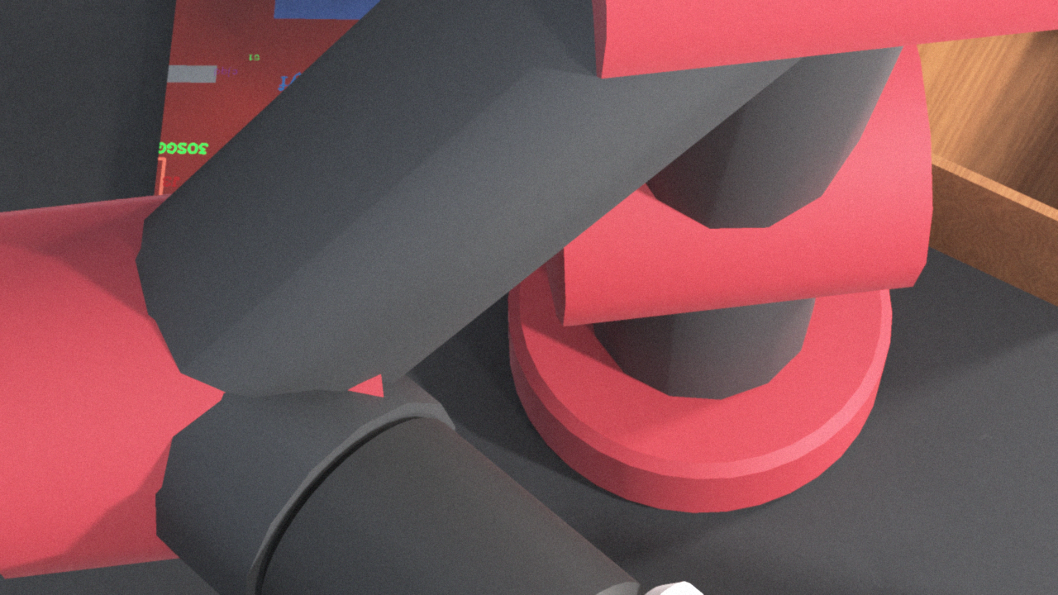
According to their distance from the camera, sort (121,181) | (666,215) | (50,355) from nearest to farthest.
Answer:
(50,355) → (666,215) → (121,181)

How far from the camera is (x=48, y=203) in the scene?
91.6 cm

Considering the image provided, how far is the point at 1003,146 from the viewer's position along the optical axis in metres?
0.92

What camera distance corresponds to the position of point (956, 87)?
93.8cm

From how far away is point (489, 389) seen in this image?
876mm

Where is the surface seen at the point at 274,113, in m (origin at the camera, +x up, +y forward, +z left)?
(0.048, 0.628, 0.066)

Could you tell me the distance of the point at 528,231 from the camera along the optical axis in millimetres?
601

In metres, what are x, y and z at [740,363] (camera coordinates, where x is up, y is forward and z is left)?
(-0.022, 0.815, -0.071)

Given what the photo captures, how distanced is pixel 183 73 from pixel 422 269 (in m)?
0.35

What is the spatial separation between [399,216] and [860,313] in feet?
0.96

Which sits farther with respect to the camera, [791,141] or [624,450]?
[624,450]

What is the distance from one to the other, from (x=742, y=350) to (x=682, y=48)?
0.905 feet

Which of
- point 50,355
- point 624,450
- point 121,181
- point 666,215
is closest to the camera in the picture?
point 50,355

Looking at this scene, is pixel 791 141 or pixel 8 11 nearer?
pixel 791 141

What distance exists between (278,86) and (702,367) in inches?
8.65

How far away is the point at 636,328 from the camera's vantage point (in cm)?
80.8

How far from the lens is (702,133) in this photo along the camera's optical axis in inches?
23.23

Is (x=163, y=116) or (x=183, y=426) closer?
(x=183, y=426)

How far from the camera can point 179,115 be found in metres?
0.92

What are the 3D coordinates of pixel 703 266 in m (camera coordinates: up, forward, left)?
(0.009, 0.734, -0.053)

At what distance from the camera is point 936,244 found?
2.957 ft

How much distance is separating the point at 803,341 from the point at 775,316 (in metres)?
0.05

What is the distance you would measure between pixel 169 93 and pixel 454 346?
15.3cm
